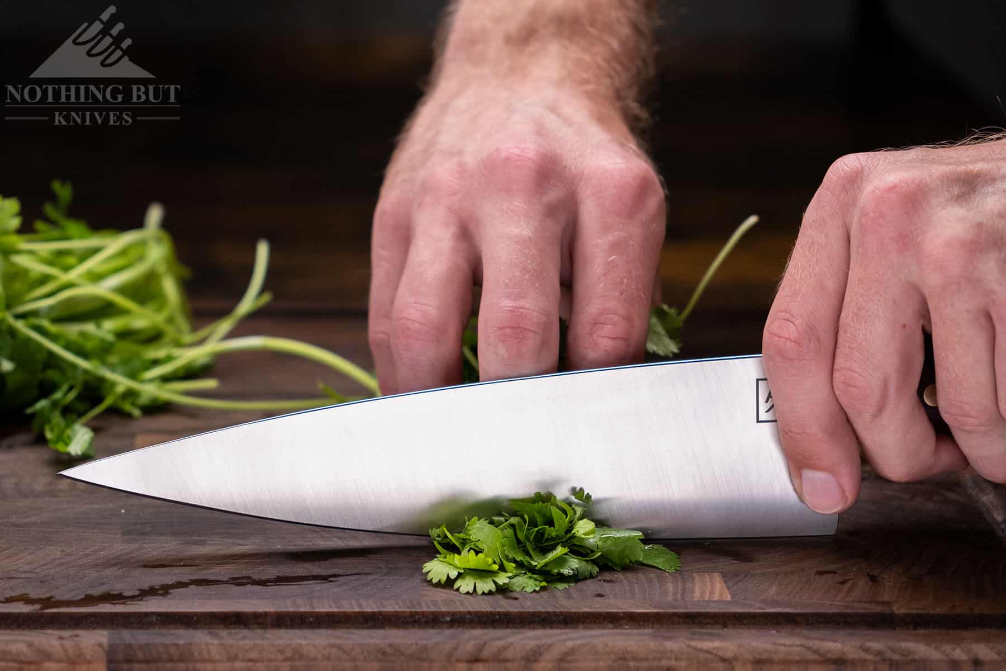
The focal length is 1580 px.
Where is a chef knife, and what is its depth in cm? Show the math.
Position in the image: (502, 452)
Edge pixels: (67, 470), (779, 452)
Span in the image = √((779 − 67)² + (470 − 452)²) = 712 px
True span ≈ 19.1 cm
Depth = focal length × true span ÷ span in the image = 1580 × 19.1 ÷ 712 = 42.4 cm
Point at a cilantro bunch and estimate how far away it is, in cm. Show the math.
Position in the image: (537, 548)
Edge pixels: (422, 566), (676, 554)
Span in the image = √((676 − 422)² + (566 − 554)²) = 254 px
True span ≈ 6.6 cm
Depth = focal length × true span ÷ span in the image = 1580 × 6.6 ÷ 254 = 41.1 cm
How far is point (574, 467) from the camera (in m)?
0.42
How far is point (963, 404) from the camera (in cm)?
38.3
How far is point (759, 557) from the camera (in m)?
0.42
